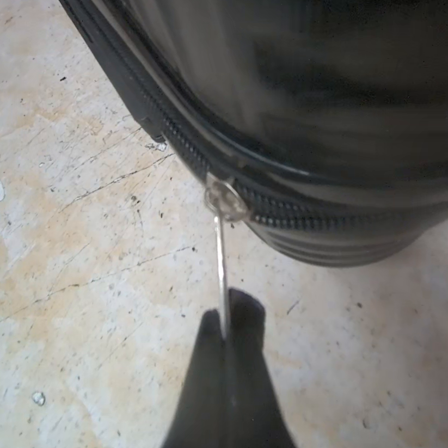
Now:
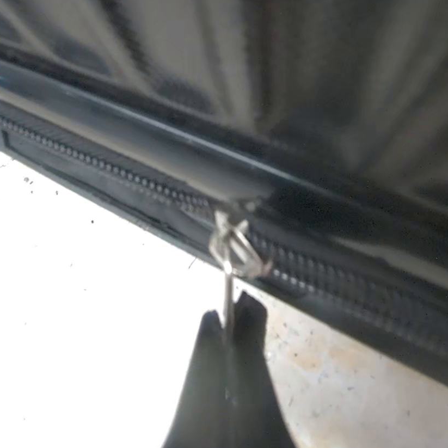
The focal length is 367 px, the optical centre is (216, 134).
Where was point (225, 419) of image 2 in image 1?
on the gripper
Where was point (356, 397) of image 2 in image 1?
out of view
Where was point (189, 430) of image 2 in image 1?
on the gripper
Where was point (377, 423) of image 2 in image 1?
out of view
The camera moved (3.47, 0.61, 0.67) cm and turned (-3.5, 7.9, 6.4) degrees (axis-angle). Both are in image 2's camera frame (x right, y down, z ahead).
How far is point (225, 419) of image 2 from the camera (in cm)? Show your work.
In image 1: it moves with the camera, so can't triangulate
Estimated depth ≈ 6.7 cm
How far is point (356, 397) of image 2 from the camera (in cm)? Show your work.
In image 1: out of view, so can't triangulate
Estimated depth ≈ 16.3 cm
